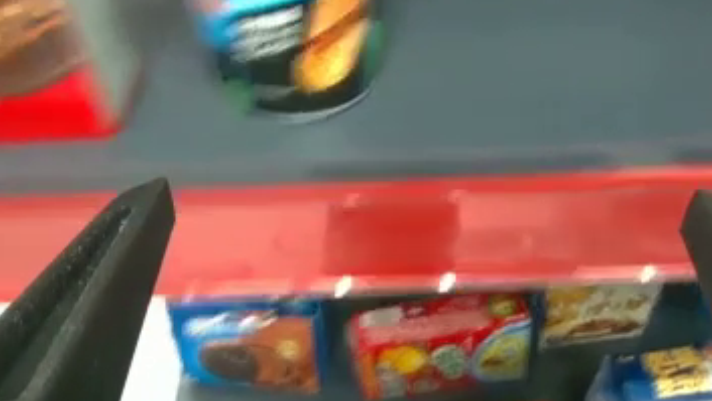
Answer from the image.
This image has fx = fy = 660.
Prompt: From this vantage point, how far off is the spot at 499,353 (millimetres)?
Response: 548 millimetres

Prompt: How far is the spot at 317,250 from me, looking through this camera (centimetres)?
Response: 22.2 centimetres

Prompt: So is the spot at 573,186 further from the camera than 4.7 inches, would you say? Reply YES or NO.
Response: YES

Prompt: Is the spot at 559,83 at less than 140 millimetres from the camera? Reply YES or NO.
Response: NO

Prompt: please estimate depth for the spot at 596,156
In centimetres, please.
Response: 21.5 centimetres

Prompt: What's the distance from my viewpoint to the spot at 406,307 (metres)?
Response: 0.535 metres

